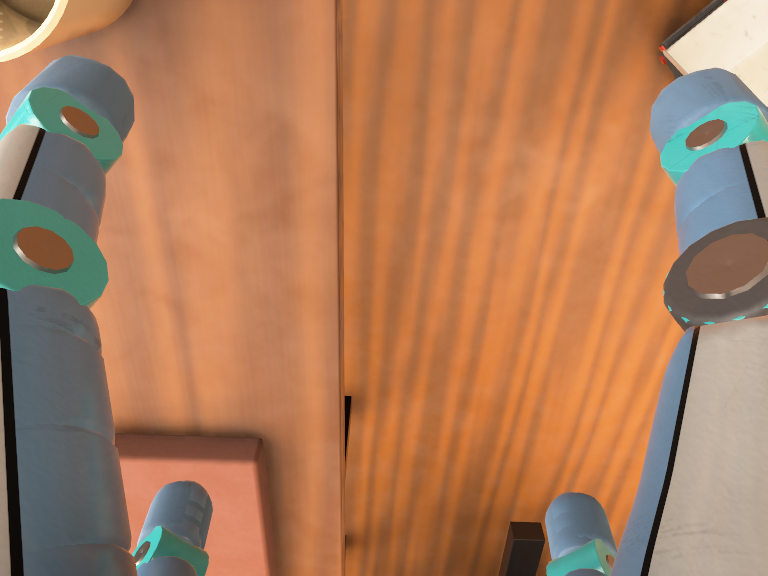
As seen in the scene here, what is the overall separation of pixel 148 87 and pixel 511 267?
0.67 m

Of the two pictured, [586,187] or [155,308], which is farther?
[586,187]

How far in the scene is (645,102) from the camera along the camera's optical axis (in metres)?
0.76

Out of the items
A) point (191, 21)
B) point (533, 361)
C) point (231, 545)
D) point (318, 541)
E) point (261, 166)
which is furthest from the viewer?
point (533, 361)

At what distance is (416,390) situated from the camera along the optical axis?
1015 mm

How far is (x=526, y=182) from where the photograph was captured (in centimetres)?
81.6

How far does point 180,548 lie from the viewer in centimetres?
13.0

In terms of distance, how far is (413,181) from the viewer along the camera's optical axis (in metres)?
0.82

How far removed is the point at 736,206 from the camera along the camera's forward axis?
0.07 metres

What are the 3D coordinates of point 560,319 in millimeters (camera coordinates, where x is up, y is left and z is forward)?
(-52, -289, 934)

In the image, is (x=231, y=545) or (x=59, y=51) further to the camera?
(x=231, y=545)

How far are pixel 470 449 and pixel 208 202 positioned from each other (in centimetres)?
86.7

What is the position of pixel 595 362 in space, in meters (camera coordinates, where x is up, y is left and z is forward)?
(-0.128, -0.363, 0.977)

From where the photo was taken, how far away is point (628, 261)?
0.88 meters

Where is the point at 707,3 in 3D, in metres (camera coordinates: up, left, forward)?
(0.348, -0.396, 0.697)

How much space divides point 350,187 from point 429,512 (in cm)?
72.1

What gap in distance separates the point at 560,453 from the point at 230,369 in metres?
0.85

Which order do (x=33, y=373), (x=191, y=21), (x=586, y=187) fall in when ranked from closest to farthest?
(x=33, y=373) < (x=191, y=21) < (x=586, y=187)

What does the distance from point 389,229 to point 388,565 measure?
0.82 meters

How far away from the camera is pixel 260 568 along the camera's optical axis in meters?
0.48

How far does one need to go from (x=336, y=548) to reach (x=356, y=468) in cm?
61.6

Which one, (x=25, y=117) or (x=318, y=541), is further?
(x=318, y=541)

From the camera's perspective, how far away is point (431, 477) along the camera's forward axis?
1127 millimetres
